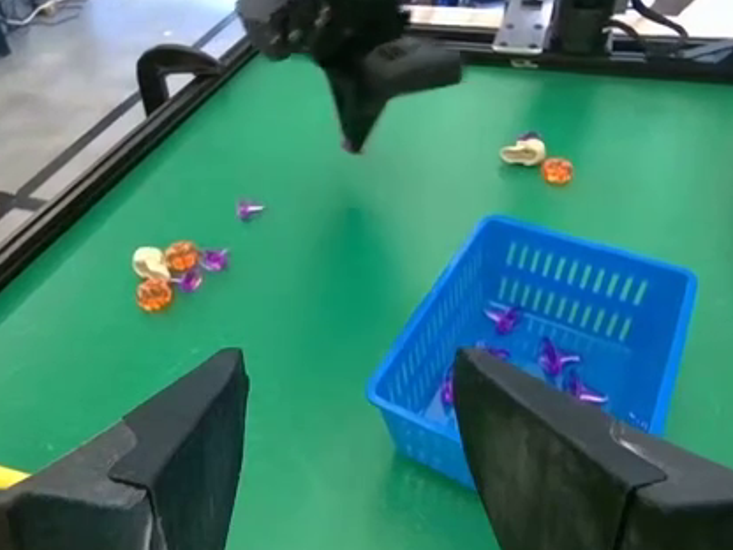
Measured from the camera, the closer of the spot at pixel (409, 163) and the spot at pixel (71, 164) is the spot at pixel (409, 163).
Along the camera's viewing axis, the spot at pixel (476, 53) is 25.1 inches out.
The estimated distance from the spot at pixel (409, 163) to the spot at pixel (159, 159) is 9.1 inches.
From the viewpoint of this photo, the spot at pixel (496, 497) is 3.6 inches away.
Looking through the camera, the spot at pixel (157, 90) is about 24.5 inches away.
